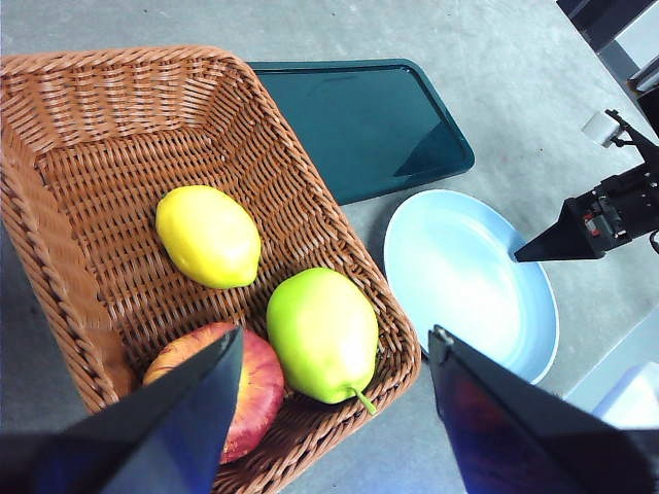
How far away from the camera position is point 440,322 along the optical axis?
1.391 ft

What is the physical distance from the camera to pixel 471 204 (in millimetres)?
483

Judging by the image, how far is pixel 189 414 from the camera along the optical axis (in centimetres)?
7.9

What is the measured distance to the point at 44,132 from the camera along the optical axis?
1.037 ft

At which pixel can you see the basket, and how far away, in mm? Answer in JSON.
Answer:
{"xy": [310, 220], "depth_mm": 353}

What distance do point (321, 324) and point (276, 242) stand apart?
0.360 ft

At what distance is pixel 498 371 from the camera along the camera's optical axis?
8.5 centimetres

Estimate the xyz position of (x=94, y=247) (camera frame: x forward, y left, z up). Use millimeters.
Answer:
(306, 158, 0)

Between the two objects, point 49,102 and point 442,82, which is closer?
point 49,102

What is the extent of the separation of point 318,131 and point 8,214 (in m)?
0.28

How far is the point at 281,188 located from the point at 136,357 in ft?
0.52

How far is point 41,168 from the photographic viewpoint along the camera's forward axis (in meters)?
0.32

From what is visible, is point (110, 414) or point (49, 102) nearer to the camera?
point (110, 414)

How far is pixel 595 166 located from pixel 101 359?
703 millimetres

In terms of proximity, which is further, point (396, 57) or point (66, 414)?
point (396, 57)

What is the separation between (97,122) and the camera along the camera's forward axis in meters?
0.34

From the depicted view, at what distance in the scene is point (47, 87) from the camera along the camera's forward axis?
0.30 m

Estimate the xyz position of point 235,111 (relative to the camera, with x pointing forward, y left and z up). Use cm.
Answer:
(37.8, 8.2, 11.0)
